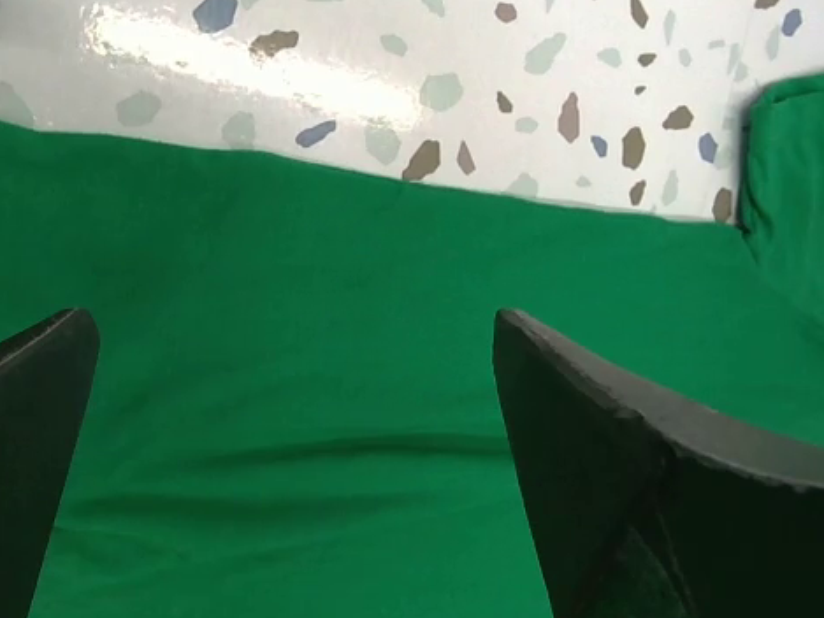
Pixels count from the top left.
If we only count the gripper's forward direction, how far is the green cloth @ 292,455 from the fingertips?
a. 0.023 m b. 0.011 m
a
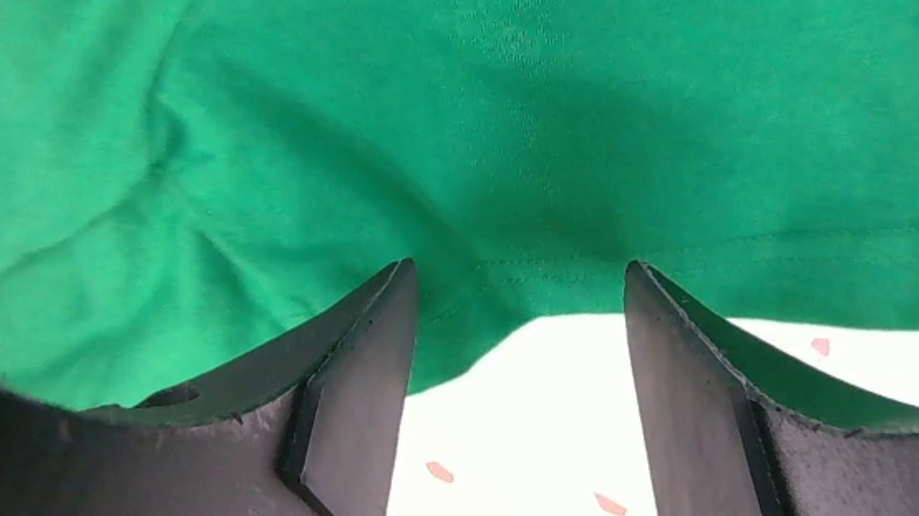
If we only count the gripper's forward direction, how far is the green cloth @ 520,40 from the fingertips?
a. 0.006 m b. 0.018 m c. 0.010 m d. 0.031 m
d
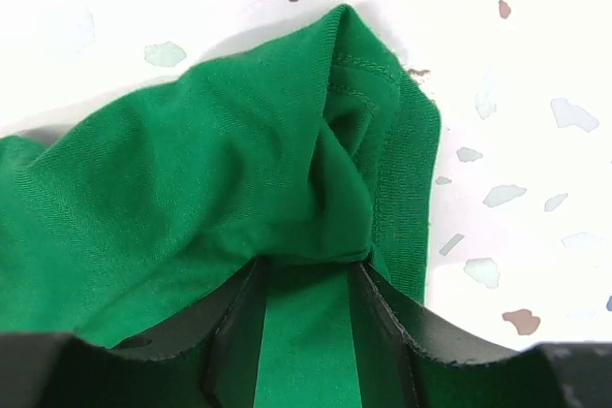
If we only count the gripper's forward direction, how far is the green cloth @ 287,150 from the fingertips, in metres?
0.008 m
